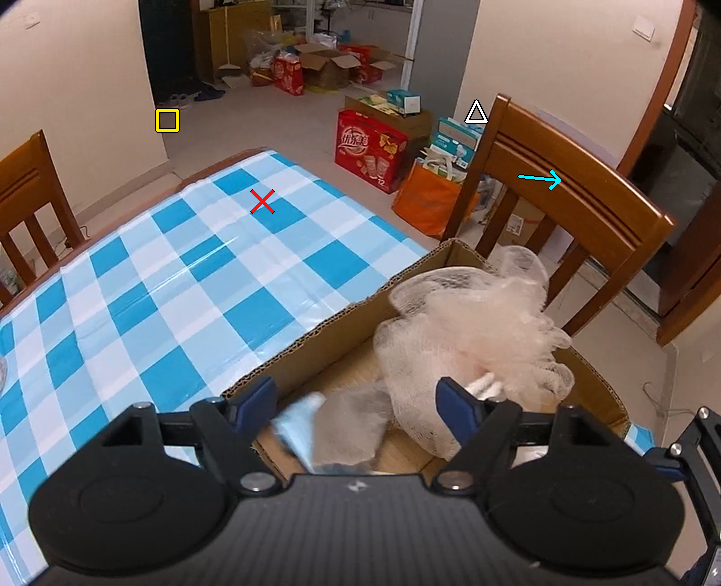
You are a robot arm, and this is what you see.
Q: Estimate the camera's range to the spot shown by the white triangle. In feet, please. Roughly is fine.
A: 5 feet.
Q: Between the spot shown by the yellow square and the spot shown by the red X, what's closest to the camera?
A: The spot shown by the red X.
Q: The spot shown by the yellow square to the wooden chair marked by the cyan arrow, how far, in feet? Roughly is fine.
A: 10 feet.
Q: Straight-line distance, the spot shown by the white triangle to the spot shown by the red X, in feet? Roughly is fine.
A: 5 feet.
